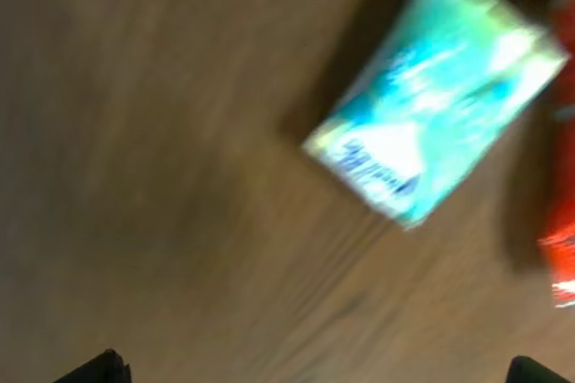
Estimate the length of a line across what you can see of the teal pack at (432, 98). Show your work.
True size ~ 5.1 cm
Endpoints: (376, 54), (492, 144)
Apparent size = sqrt((492 - 376)**2 + (144 - 54)**2) = 147 px
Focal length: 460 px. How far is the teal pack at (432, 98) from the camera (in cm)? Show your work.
Distance = focal length * true size / apparent size = 460 * 5.1 / 147 = 16.0 cm
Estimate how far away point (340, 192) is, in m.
0.198
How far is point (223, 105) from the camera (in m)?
0.197
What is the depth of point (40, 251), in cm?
23.6
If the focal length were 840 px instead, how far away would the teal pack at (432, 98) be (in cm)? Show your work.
Distance = focal length * true size / apparent size = 840 * 5.1 / 147 = 29.1 cm
